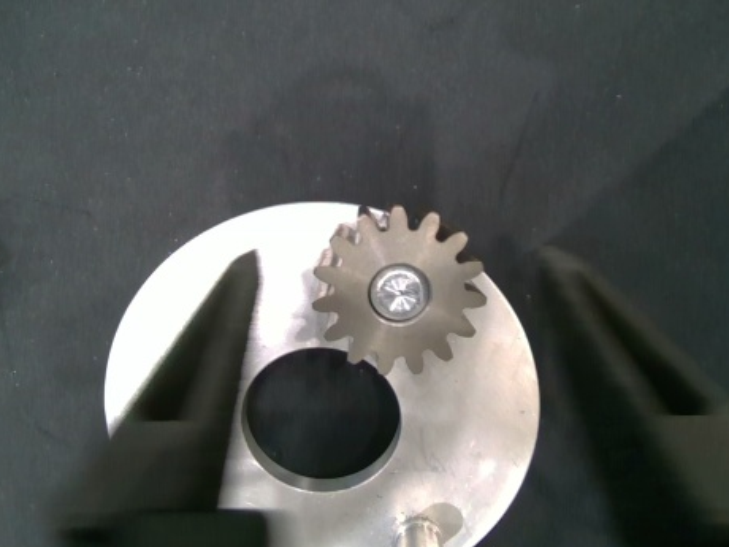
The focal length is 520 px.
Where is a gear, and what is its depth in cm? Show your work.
Location: (400, 290)
Endpoints: (325, 290), (476, 290)
Span in the image = 476 − 325 = 151 px
True span ≈ 3.4 cm
Depth = focal length × true span ÷ span in the image = 520 × 3.4 ÷ 151 = 11.7 cm
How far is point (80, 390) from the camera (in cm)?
17.1
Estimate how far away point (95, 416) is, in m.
0.173
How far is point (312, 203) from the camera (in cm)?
14.6
